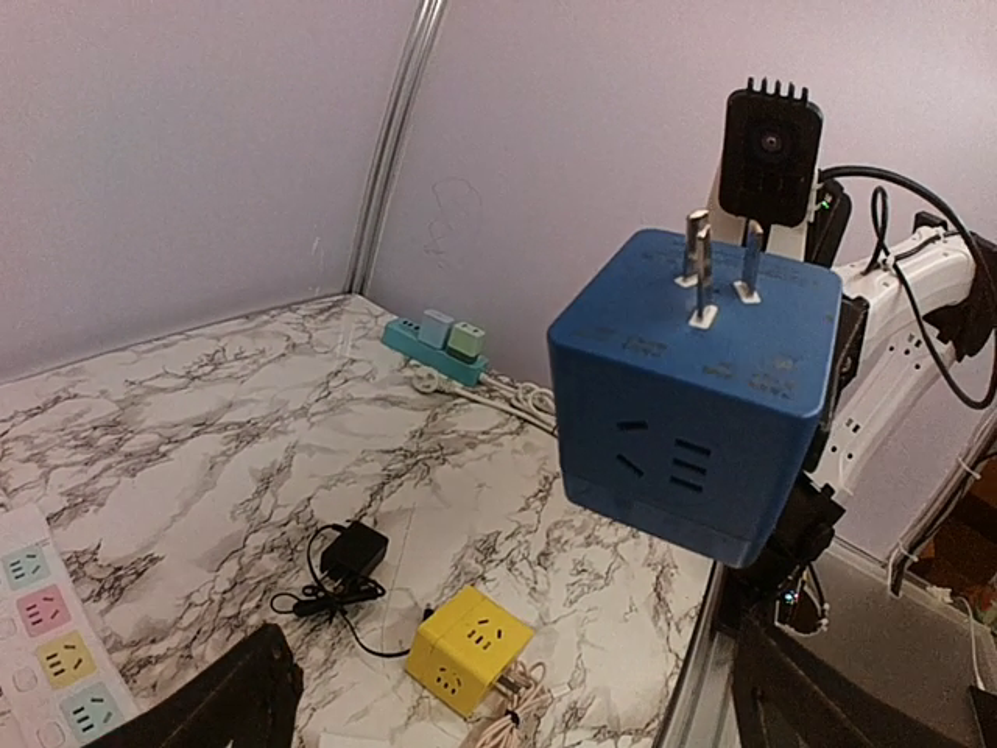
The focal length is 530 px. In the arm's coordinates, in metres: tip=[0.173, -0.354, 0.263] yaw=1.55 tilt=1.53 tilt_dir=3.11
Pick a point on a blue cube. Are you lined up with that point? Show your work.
Blue cube: pixel (694, 398)
Spot straight below the gripper: below the picture
Gap right in the picture: about 0.019 m
Gap up in the picture: about 0.027 m
Picture right, in the arm's axes = (cos(yaw), sin(yaw)) = (cos(1.55), sin(1.55)) = (0.021, 1.000)
Picture up, in the arm's axes = (-sin(yaw), cos(yaw)) = (-1.000, 0.021)
Move = gap right * picture right + gap up * picture up = 0.019 * (0.021, 1.000) + 0.027 * (-1.000, 0.021) = (-0.027, 0.020) m
Goal = tip + move = (0.173, -0.354) + (-0.027, 0.020) = (0.146, -0.334) m
Distance to move = sqrt((-0.027)^2 + 0.020^2) = 0.034 m
Lined up (within 0.02 m)? 0.034 >= 0.02, so no
